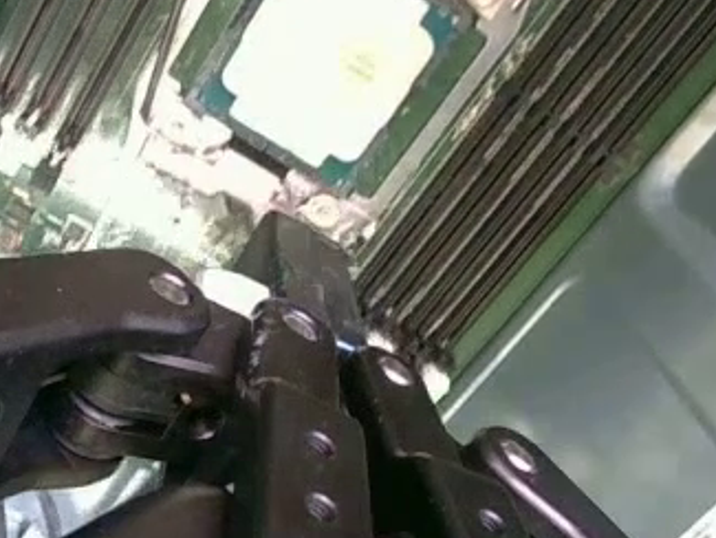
[INFO] distance from camera to pixel [298, 483] (centimetres): 8.4
[INFO] pixel [71, 433] camera distance (centimetres): 10.3
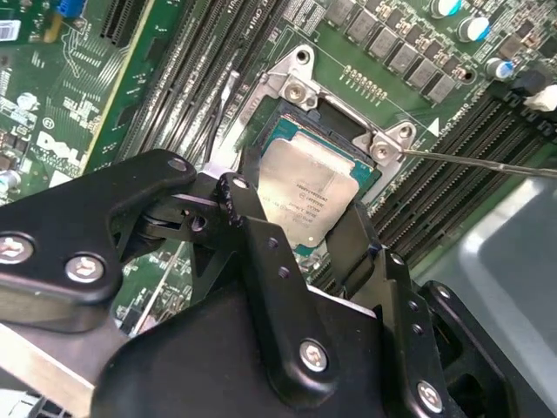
[INFO] distance from camera to pixel [383, 349] (centimetres): 8.1
[INFO] pixel [534, 222] camera distance (centimetres): 15.5
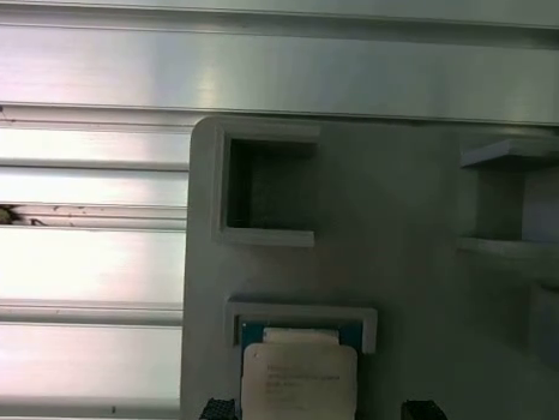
[INFO] distance from camera to pixel [210, 84] (centimetres): 19.5
[INFO] pixel [556, 174] camera distance (centimetres): 16.7
